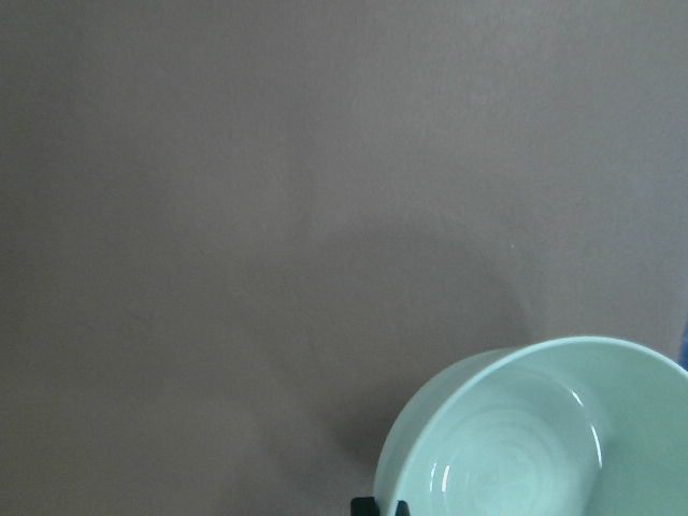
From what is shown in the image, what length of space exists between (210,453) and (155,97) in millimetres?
157

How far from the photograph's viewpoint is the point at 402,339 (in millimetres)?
235

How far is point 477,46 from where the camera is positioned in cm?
24.0

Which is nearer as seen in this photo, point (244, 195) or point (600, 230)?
point (244, 195)

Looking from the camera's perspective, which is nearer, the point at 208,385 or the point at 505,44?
the point at 208,385

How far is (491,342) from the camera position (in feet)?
0.800

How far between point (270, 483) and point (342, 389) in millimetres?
53

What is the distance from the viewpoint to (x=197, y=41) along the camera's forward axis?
0.217 meters

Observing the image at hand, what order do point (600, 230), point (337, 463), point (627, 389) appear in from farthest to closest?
1. point (600, 230)
2. point (337, 463)
3. point (627, 389)

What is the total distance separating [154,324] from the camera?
0.217 meters

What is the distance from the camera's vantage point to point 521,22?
24.3 centimetres

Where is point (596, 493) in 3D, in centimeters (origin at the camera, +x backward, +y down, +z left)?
(-21.8, 10.2, -11.0)

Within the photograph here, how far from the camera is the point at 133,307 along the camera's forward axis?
21.5cm

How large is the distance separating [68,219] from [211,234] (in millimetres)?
59

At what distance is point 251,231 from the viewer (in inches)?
8.77

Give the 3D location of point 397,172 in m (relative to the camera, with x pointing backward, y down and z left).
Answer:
(-0.234, -0.041, -0.025)

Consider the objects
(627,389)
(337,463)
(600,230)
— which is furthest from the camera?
(600,230)

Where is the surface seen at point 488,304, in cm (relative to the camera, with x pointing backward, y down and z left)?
(-24.2, 2.1, -7.0)

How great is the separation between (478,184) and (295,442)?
14.9 cm

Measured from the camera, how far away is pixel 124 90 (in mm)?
213

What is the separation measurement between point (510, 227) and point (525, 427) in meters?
0.093

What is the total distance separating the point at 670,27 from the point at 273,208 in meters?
0.226
